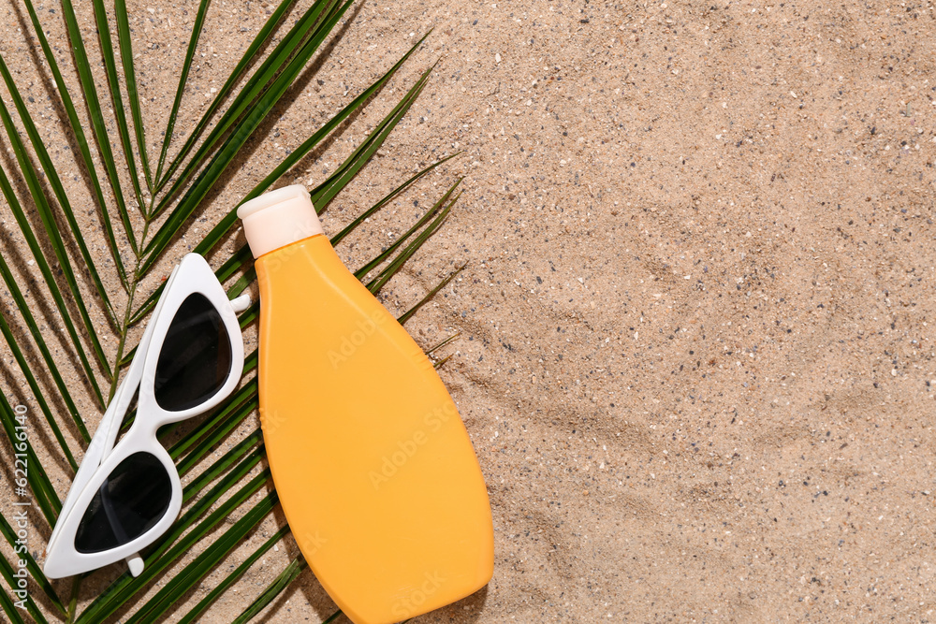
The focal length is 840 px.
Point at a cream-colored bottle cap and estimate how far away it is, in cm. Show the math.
Pixel: (278, 219)
Edge pixels: (243, 232), (314, 207)
Span in the image = √((314 - 243)² + (232 - 207)²) = 75 px
Actual span ≈ 3.1 cm
Depth = focal length × actual span / span in the image = 840 × 3.1 / 75 = 34.7 cm
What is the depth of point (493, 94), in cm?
37.4
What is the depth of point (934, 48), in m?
0.374
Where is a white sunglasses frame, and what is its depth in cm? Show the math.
Pixel: (144, 425)
Edge pixels: (65, 576), (212, 270)
Span in the image = √((212 - 65)² + (576 - 270)²) = 339 px
Actual span ≈ 14.1 cm
Depth = focal length × actual span / span in the image = 840 × 14.1 / 339 = 34.9 cm
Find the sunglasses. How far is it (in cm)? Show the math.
Pixel: (164, 397)
Edge pixels: (80, 573), (217, 282)
Span in the image = √((217 - 80)² + (573 - 282)²) = 322 px
Actual span ≈ 13.5 cm
Depth = focal length × actual span / span in the image = 840 × 13.5 / 322 = 35.2 cm
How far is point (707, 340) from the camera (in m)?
0.375
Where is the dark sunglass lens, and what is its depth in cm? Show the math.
Pixel: (193, 356)
Edge pixels: (178, 411), (207, 299)
Span in the image = √((207 - 178)² + (411 - 299)²) = 116 px
Actual span ≈ 4.8 cm
Depth = focal length × actual span / span in the image = 840 × 4.8 / 116 = 34.8 cm
